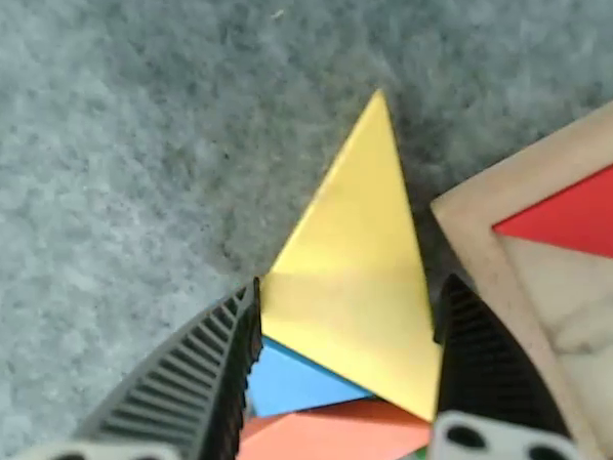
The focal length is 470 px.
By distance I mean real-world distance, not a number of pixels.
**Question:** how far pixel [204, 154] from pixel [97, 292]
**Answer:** 0.055 meters

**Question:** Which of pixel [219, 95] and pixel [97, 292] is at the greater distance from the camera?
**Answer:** pixel [97, 292]

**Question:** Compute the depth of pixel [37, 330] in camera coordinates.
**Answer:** 0.136 meters

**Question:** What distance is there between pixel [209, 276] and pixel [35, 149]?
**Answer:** 0.054 meters

